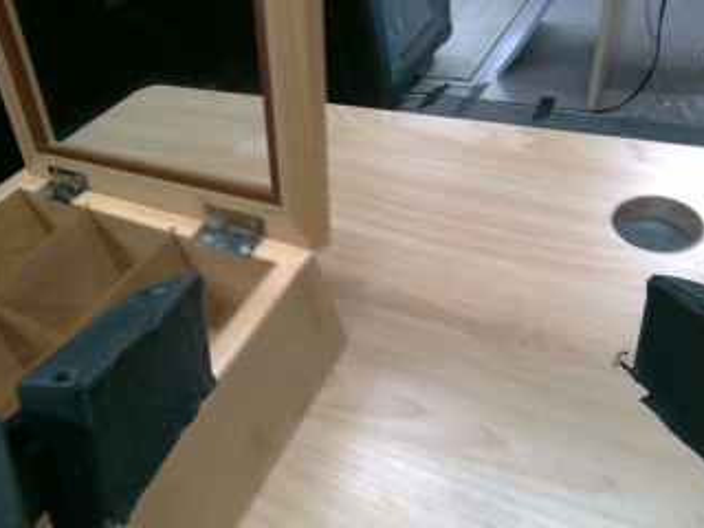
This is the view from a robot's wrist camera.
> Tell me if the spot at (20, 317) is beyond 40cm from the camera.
Nope
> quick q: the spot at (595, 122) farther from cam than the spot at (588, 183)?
Yep
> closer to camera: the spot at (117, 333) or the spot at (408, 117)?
The spot at (117, 333)
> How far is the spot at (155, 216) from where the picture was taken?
About 25.7cm
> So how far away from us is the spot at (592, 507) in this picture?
About 18.6cm
